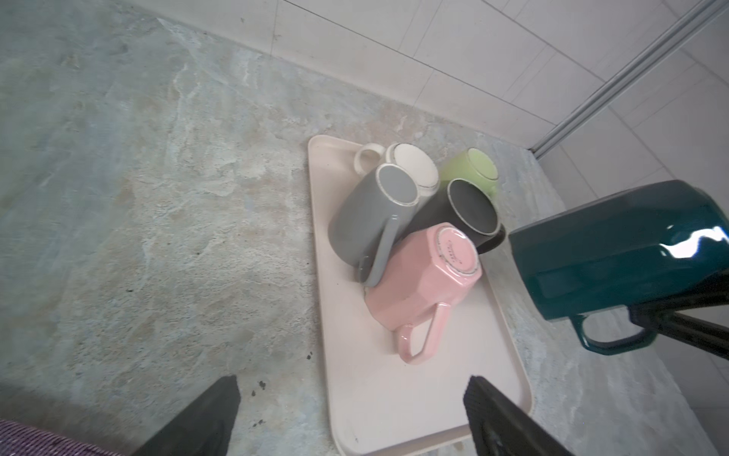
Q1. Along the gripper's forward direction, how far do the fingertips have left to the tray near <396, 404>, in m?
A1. 0.100 m

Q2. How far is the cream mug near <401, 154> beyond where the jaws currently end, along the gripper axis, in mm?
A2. 272 mm

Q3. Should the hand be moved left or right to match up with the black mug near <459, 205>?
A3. right

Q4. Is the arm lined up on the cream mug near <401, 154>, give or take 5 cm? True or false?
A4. false

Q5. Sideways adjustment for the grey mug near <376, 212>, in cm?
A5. right: 2.7 cm

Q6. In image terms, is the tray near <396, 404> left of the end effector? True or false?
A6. false

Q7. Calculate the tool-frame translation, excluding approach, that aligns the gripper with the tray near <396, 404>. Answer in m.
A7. right: 0.047 m and down: 0.164 m

